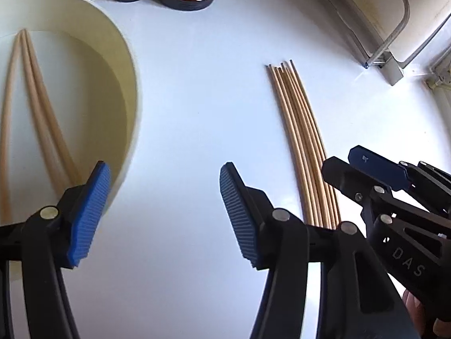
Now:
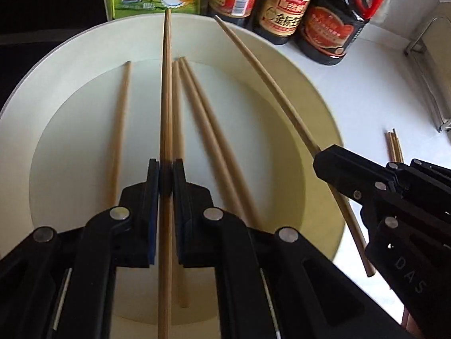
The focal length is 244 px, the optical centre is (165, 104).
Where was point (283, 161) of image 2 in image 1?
[103, 102]
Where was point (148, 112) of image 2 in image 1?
out of view
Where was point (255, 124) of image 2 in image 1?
[78, 72]
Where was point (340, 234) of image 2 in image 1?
[125, 165]
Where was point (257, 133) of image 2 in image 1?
[78, 80]
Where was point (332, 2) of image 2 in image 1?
out of view
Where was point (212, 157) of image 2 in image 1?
[34, 106]
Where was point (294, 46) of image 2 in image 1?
out of view
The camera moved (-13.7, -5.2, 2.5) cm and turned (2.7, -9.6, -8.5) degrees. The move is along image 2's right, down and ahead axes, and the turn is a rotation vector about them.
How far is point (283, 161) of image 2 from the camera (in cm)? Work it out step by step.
Same point in image 1: (103, 102)
Lens distortion: too large to triangulate
Estimated depth ≈ 21.5 cm
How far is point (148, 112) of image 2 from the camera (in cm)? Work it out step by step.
Same point in image 1: out of view, so can't triangulate
Estimated depth ≈ 23.7 cm
